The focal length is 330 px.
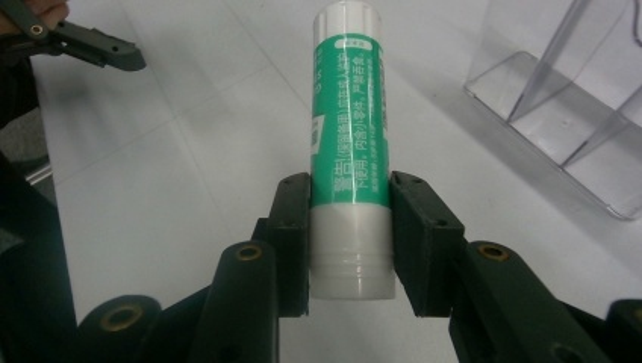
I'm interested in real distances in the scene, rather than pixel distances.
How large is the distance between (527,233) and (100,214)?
28.1cm

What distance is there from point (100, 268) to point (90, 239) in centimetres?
2.5

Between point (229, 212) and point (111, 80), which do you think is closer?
point (229, 212)

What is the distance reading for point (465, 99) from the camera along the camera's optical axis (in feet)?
0.750

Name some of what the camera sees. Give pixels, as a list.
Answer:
- clear box [574,114]

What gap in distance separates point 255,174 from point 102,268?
11.9cm

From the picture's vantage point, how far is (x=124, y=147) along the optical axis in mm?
262

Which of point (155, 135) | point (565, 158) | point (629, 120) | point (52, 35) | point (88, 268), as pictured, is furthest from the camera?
point (155, 135)

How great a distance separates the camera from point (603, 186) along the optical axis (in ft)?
0.609

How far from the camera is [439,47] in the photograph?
253 mm

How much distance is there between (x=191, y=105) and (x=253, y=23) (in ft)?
0.327

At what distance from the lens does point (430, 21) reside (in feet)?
0.876

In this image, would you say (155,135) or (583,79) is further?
(155,135)

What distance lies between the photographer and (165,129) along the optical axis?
26.3cm

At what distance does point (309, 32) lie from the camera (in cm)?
28.6

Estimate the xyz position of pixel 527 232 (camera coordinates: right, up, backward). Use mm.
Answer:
(116, -29, -183)

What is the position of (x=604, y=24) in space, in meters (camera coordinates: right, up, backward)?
(0.113, 0.062, -0.130)

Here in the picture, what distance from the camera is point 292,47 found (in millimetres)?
281
